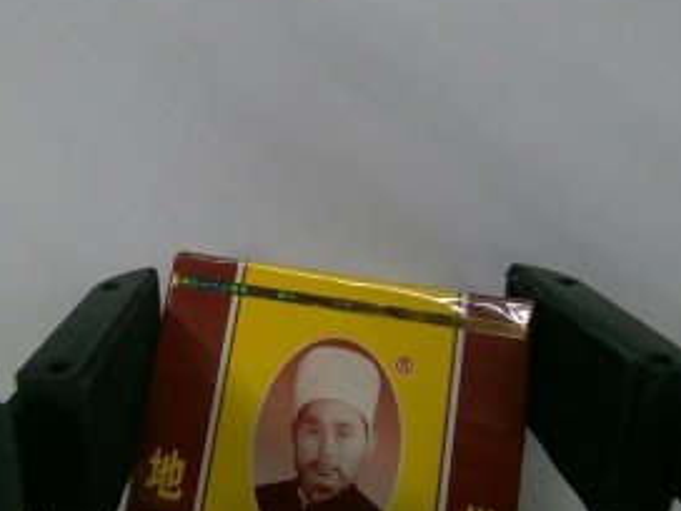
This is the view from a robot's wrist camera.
<question>The point at (461,392) is how far from the camera? [millimetres]</question>
<answer>74</answer>
<question>How far from the camera would you say the point at (286,467) is? [millimetres]</question>
<answer>71</answer>
<question>Quick one: the point at (479,211) or the point at (143,296), which is farther out from the camera?</question>
<answer>point at (479,211)</answer>
<question>depth of the point at (509,71)
[millimetres]</question>
<answer>124</answer>
<question>Tell me the distance from the viewpoint to the point at (414,184). [millimetres]</question>
<answer>118</answer>
<question>how far away is the point at (306,349) from the camera in this shot
[millimetres]</question>
<answer>75</answer>
